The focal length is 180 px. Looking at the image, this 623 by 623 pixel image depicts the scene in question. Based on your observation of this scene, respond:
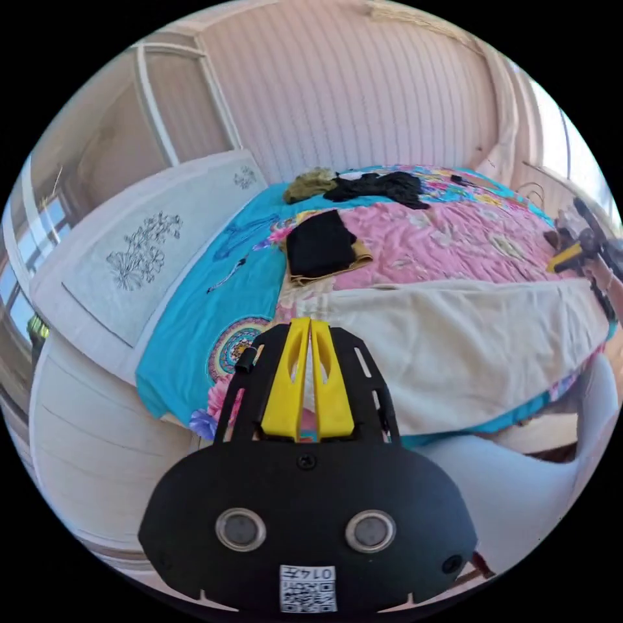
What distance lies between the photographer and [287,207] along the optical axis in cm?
97.1

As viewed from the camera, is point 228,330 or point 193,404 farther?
point 228,330

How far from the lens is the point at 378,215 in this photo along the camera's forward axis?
630 millimetres

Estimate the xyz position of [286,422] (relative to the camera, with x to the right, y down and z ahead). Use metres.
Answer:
(-0.010, 0.040, 0.062)

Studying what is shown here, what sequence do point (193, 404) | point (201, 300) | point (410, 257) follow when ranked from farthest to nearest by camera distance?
point (201, 300) → point (410, 257) → point (193, 404)

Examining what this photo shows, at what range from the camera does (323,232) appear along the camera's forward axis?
55.8 centimetres

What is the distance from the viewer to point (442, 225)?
529 millimetres

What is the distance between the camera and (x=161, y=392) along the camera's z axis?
366 millimetres

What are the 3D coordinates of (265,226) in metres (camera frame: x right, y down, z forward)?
(-0.248, -0.463, 0.852)

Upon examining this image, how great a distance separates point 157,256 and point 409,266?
88.6cm

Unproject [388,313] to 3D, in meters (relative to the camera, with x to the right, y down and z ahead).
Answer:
(0.122, -0.006, 0.286)

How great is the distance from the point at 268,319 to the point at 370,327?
10.20 inches

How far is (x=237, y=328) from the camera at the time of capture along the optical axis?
0.452 meters

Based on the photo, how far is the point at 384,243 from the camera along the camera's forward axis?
0.511 meters

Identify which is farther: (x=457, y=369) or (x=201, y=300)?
(x=201, y=300)

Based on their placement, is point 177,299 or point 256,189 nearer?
point 177,299

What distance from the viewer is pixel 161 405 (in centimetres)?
38.8

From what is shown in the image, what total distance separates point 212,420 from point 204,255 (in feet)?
2.514

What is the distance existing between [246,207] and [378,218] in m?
1.016

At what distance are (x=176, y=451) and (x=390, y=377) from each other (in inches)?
43.50

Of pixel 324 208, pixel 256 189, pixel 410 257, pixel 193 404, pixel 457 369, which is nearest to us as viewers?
pixel 457 369

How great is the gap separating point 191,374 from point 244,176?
1.537 meters

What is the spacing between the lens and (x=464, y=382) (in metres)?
0.212
